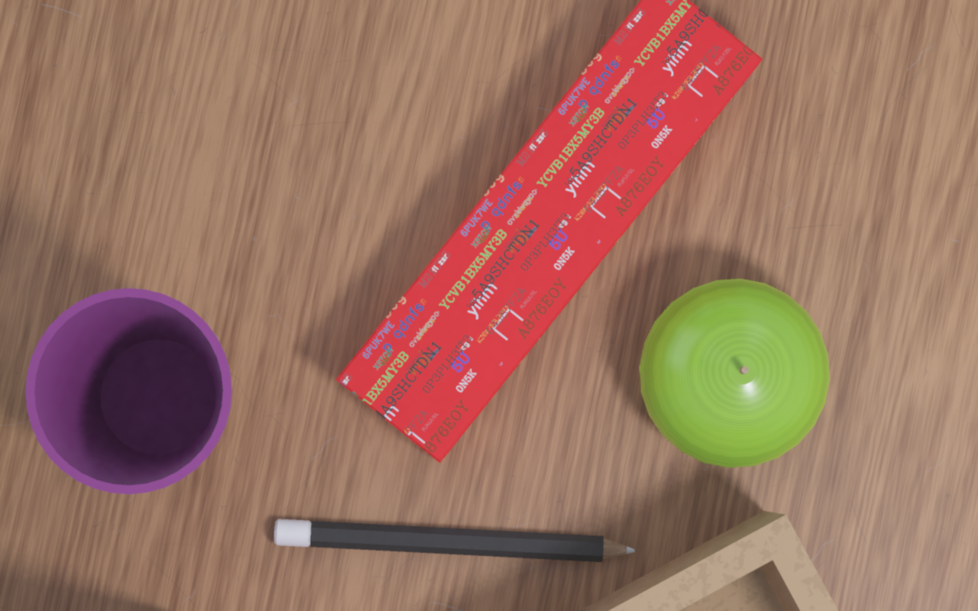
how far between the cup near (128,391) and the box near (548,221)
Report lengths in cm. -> 16.8cm
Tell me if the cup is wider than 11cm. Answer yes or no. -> no
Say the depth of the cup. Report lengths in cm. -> 108.3cm
